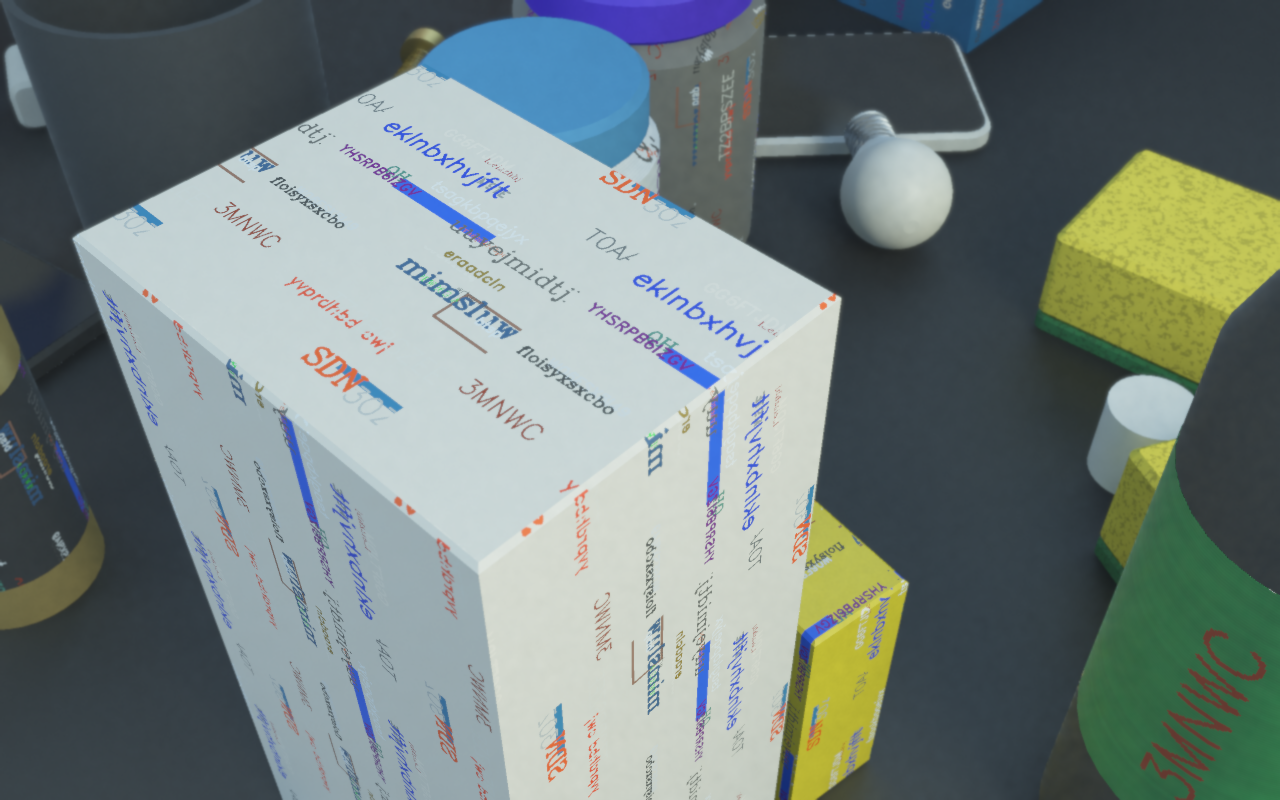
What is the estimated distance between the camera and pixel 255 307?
18.3cm

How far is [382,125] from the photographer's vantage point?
215 mm

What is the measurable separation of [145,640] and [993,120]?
35.4 cm

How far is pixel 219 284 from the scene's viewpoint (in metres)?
0.187

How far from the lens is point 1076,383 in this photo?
0.413 meters

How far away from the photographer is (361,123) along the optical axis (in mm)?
215

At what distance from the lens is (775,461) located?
0.197 m

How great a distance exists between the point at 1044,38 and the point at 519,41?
0.990 feet

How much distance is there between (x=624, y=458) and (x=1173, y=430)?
0.810 feet

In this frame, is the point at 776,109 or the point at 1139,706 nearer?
the point at 1139,706

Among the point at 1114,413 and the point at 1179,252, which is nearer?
the point at 1114,413

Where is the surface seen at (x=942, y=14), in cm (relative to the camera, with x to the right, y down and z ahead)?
(12.2, -15.6, 54.7)

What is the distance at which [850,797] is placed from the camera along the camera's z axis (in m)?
0.314

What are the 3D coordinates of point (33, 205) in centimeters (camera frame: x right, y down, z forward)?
(-21.5, -6.9, 47.8)

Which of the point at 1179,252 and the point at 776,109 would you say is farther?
the point at 776,109

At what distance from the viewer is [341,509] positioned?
6.84 inches

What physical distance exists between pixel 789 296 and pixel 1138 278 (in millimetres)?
245
